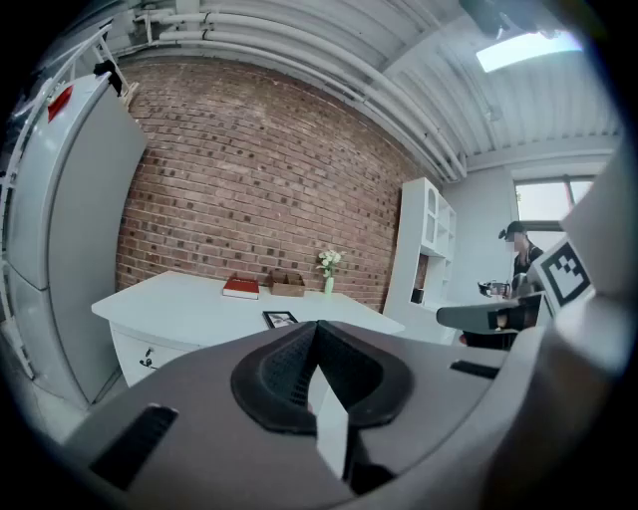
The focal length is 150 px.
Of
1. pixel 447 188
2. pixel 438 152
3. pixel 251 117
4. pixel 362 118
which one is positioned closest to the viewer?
pixel 251 117

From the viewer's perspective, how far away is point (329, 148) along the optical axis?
1056mm

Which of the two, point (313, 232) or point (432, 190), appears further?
point (432, 190)

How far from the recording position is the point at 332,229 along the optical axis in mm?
1108

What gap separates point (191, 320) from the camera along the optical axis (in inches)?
13.70

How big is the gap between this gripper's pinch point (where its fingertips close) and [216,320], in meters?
0.463

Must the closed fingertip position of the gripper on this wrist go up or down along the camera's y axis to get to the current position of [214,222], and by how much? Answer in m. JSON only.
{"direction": "up", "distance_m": 0.222}

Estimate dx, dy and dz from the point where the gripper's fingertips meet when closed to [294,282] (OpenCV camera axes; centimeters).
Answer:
(-14.2, 13.4, 78.1)

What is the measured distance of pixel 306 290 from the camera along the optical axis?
3.434 ft

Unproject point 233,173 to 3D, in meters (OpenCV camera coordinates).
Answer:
(-0.507, -0.475, 0.792)

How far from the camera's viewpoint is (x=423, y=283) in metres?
1.659

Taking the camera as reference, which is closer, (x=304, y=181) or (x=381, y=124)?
(x=304, y=181)

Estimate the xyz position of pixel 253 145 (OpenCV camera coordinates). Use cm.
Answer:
(-41.1, -69.1, 82.2)

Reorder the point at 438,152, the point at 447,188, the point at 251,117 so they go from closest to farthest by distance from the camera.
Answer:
the point at 251,117 < the point at 438,152 < the point at 447,188

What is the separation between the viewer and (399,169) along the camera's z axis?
144.5cm

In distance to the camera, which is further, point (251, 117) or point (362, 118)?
point (362, 118)

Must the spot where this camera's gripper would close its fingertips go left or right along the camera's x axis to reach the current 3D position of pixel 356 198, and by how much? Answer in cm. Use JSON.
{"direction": "right", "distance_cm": 32.1}

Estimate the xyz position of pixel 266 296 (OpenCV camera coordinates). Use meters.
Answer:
(-0.260, 0.234, 0.742)

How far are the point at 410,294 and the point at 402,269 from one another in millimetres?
235

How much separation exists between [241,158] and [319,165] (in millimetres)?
545

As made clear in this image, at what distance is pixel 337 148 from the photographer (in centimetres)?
108.7

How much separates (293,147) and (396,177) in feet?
3.712

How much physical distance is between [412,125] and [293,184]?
150.4cm

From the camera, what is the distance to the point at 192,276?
70.8 centimetres

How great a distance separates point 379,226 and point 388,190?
0.406 m

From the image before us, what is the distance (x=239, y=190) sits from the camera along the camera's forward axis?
2.688 feet

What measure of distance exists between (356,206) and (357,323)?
909 millimetres
